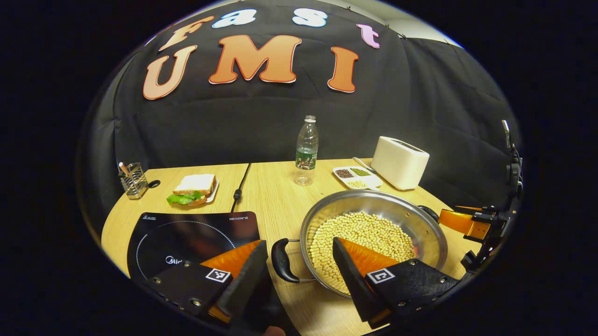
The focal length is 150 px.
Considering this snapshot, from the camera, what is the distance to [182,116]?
48.0 cm

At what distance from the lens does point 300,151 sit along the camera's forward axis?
40.4 cm

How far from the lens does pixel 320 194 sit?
41.0 centimetres

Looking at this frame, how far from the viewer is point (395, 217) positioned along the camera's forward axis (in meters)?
0.27

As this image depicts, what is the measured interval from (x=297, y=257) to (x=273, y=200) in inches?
7.20

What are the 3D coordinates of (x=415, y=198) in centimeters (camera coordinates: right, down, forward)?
(41.1, 10.8, 39.6)

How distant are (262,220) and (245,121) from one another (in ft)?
1.56

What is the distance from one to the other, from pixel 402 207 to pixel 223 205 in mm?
419

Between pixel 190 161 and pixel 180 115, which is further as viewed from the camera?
pixel 190 161

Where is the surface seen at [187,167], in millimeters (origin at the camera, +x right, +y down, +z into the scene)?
(-476, -18, 517)

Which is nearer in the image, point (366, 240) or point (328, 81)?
point (366, 240)

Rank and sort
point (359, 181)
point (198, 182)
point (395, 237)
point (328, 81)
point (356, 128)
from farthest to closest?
point (356, 128) > point (328, 81) > point (359, 181) > point (198, 182) > point (395, 237)

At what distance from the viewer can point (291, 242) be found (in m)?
0.25

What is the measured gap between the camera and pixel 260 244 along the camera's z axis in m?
0.14

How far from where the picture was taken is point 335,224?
26.7cm

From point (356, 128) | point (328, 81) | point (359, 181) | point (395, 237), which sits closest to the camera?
point (395, 237)

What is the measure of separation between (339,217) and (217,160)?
0.59 m

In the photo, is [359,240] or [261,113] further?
[261,113]

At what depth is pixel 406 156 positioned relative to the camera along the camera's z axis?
0.40 m

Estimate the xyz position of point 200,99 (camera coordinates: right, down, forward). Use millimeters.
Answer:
(-418, -350, 471)

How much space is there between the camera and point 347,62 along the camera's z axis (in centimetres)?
52.2

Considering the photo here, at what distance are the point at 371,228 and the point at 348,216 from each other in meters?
0.06

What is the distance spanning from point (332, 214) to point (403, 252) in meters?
0.18
